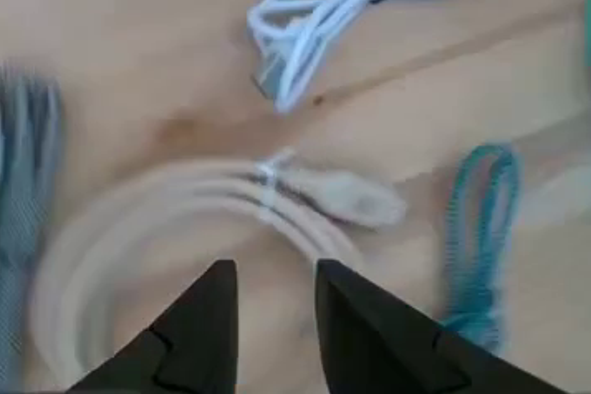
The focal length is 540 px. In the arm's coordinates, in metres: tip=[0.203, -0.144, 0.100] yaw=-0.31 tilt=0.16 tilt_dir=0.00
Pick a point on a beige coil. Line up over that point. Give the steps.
Beige coil: pixel (187, 237)
Going straight down, the gripper lands at: (210, 154)
Gap right in the image ≈ -0.010 m
Gap up in the image ≈ -0.034 m
Image right, in the arm's axes = (cos(yaw), sin(yaw)) = (cos(-0.31), sin(-0.31)) = (0.952, -0.305)
Image up, in the arm's axes = (-sin(yaw), cos(yaw)) = (0.305, 0.952)
Move = gap right × image right + gap up × image up = -0.010 × (0.952, -0.305) + (-0.034) × (0.305, 0.952) = (-0.020, -0.029) m
Target = tip + move = (0.203, -0.144) + (-0.020, -0.029) = (0.183, -0.173) m
Length of the move = √((-0.020)² + (-0.029)²) = 0.035 m
Lined up already (within 0.02 m)? 0.035 ≥ 0.02, so no
